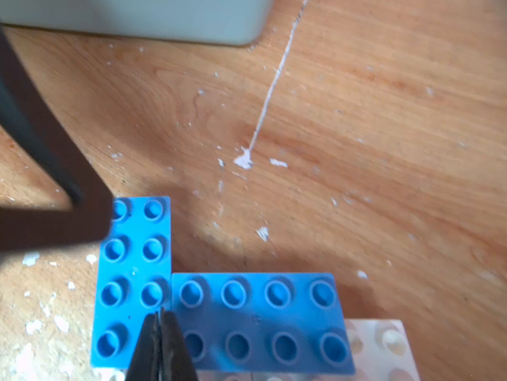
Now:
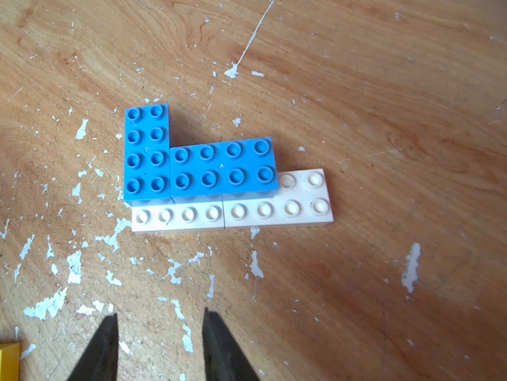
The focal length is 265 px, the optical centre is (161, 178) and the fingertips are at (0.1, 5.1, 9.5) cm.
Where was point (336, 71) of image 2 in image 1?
[378, 159]
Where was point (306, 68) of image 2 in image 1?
[339, 155]
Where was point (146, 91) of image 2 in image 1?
[129, 187]
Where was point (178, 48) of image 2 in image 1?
[168, 127]
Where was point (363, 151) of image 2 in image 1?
[447, 277]
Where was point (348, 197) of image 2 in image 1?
[448, 354]
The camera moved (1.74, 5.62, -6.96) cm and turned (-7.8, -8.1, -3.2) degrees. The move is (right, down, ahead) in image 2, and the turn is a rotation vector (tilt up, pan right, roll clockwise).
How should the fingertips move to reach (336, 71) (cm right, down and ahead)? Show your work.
In image 1: (378, 159)
Lens distortion: small
With the camera's turn undone = (378, 159) rotated by (7.8, 8.1, 3.2) degrees = (456, 132)
Disparity in x = 456 - 336 = 120 px
Pixels from centre = 456 - 161 = 295 px
Depth = (focal length × move right - pixels from centre × move ahead) / disparity = (265 × 1.74 - 295 × (-6.96)) / 120 = (461.1 - (-2053.2)) / 120 = 2514.3 / 120 = 21.0 cm
Right of the camera ≈ 14.0 cm
Down from the camera ≈ -7.9 cm
From the fingertips = (right, down, depth) - fingertips = (14.0, -7.9, 21.0) - (0.1, 5.1, 9.5) = (13.9, -13.0, 11.5) cm
Is that point where the fingertips would close? no
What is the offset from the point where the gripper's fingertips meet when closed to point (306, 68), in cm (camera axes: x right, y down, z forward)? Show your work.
In image 1: (339, 155)
Lens distortion: small
With the camera's turn undone = (339, 155) rotated by (7.8, 8.1, 3.2) degrees = (406, 126)
Disparity in x = 406 - 306 = 100 px
Pixels from centre = 406 - 161 = 245 px
Depth = (focal length × move right - pixels from centre × move ahead) / disparity = (265 × 1.74 - 245 × (-6.96)) / 100 = (461.1 - (-1705.2)) / 100 = 2166.3 / 100 = 21.7 cm
Right of the camera ≈ 11.9 cm
Down from the camera ≈ -8.4 cm
From the fingertips = (right, down, depth) - fingertips = (11.9, -8.4, 21.7) - (0.1, 5.1, 9.5) = (11.8, -13.5, 12.2) cm
Is that point where the fingertips would close? no
